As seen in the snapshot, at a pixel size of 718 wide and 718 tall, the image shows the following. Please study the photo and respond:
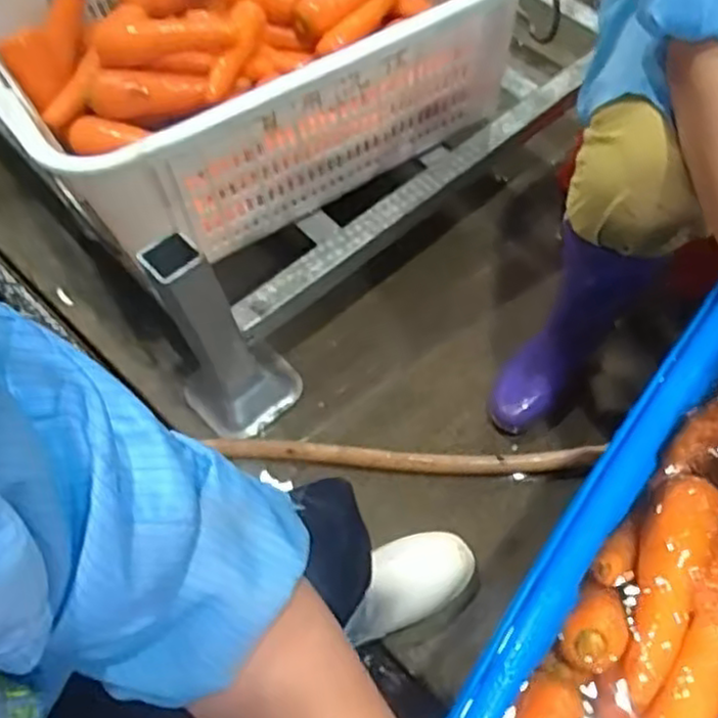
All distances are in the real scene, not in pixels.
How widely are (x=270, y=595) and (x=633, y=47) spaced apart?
0.54 m

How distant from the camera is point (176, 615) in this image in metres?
0.34

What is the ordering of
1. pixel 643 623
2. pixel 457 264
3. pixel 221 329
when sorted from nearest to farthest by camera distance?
1. pixel 643 623
2. pixel 221 329
3. pixel 457 264

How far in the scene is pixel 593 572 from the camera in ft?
1.68

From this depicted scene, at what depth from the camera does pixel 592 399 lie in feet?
3.10

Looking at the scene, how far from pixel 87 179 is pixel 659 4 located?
1.711 feet

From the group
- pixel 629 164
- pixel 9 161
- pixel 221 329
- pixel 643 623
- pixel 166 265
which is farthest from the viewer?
pixel 9 161

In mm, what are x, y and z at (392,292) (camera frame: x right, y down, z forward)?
(52, -96, 1062)

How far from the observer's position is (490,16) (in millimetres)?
844

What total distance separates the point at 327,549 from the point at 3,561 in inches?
11.78

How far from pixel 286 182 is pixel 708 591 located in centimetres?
62.2

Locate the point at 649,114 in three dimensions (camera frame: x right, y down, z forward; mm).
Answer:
(227, -191, 549)

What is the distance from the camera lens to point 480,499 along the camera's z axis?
91.3cm

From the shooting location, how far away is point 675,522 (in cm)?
52.2

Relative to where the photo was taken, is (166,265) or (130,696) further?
(166,265)

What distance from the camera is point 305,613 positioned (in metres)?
0.39

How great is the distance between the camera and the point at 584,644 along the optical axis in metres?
0.49

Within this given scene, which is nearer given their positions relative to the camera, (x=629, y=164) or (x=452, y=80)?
(x=629, y=164)

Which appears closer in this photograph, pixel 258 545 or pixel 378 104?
pixel 258 545

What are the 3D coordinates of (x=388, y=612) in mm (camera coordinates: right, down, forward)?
(33, 263, 771)

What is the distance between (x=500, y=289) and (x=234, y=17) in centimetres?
49.1

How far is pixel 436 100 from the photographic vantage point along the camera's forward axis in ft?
2.97

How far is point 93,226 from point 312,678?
22.59 inches
